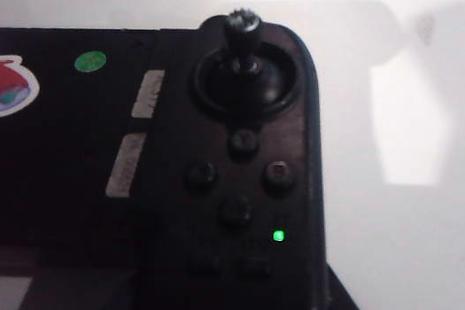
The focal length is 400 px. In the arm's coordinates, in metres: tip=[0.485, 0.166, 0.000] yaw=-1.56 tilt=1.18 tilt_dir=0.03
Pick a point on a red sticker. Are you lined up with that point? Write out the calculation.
Red sticker: at (11, 85)
Spot straight below the gripper: (235, 267)
Offset right in the image ≈ -0.071 m
Offset up in the image ≈ 0.050 m
Image right, in the arm's axes = (cos(yaw), sin(yaw)) = (cos(-1.56), sin(-1.56)) = (0.011, -1.000)
Image up, in the arm's axes = (-sin(yaw), cos(yaw)) = (1.000, 0.011)
Move = offset right × image right + offset up × image up = -0.071 × (0.011, -1.000) + 0.050 × (1.000, 0.011) = (0.049, 0.072) m
New position = tip + move = (0.485, 0.166) + (0.049, 0.072) = (0.534, 0.238) m
Length of the move = √(0.049² + 0.072²) = 0.087 m
Lined up (within 0.02 m)? 0.087 ≥ 0.02, so no
